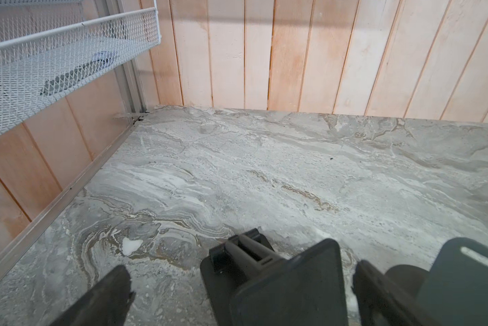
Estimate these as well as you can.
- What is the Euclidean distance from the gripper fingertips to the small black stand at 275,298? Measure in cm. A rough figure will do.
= 3
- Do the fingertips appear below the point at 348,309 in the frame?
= no
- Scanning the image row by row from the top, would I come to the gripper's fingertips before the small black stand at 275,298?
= yes
